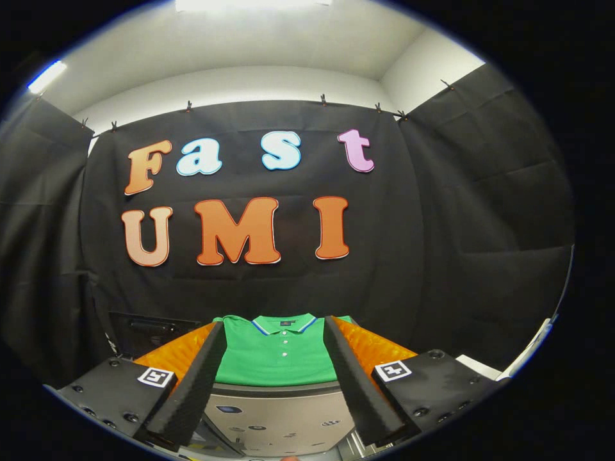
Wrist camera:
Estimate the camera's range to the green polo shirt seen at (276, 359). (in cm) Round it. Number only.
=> 32
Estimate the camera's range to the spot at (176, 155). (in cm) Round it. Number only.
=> 86
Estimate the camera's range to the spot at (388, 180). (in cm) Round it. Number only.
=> 109
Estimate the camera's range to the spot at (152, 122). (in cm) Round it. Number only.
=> 83
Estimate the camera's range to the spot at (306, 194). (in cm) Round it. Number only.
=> 98
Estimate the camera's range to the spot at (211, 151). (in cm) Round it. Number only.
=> 91
